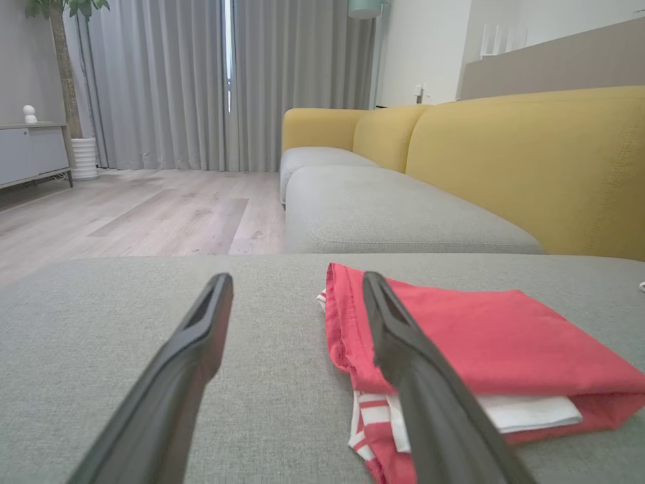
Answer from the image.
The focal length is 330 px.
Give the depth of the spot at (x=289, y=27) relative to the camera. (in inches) Maybe 130.8 inches.
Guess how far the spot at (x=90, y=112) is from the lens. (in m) Around 3.314 metres.
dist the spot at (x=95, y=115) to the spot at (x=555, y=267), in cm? Just about 421.6 centimetres.
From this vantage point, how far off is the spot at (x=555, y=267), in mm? Around 499 millimetres.
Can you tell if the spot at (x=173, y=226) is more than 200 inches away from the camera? No.
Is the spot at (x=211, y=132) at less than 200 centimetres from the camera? No.
